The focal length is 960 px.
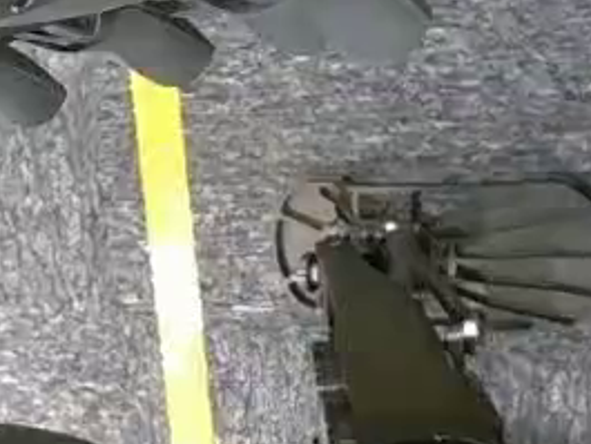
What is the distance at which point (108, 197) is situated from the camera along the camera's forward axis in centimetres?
81.6

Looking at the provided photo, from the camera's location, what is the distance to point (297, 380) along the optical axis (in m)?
0.777

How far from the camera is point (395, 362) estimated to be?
40.3 centimetres

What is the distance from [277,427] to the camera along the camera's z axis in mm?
798

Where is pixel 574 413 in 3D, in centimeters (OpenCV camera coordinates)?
(18.8, 13.2, 68.1)

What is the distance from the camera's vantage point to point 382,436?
33.9 cm

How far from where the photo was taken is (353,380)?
391 millimetres

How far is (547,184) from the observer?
0.639 metres

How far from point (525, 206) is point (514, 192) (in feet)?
0.037

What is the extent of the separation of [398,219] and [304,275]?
2.94 inches

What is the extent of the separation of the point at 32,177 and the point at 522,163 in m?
0.431

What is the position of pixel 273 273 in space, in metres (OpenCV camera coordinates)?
(-0.020, 0.041, 0.761)

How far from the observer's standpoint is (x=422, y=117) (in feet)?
2.210

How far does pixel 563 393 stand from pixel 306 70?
0.287m

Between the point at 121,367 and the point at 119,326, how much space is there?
0.040 metres

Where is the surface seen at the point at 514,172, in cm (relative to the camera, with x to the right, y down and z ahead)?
(13.9, -3.1, 65.7)

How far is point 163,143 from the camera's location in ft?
2.548

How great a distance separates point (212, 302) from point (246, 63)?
0.200 meters
